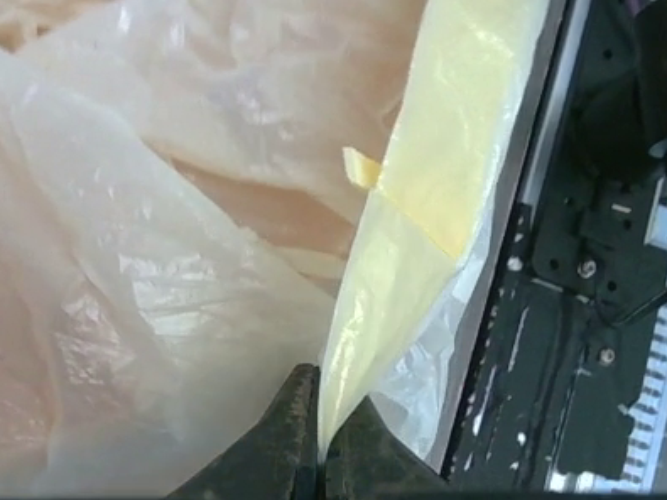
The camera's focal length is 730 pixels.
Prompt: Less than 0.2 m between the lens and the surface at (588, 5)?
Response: No

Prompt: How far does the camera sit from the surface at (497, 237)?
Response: About 0.439 m

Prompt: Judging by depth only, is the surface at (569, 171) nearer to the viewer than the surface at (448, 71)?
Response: No

